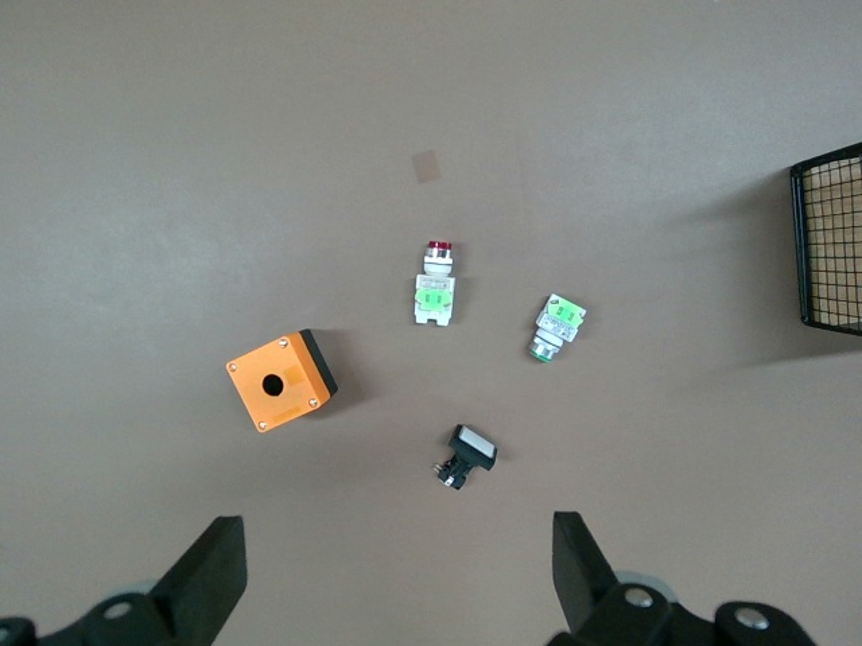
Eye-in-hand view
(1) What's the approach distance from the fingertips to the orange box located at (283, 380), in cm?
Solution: roughly 34.2 centimetres
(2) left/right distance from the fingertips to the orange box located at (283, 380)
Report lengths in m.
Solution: 0.138 metres left
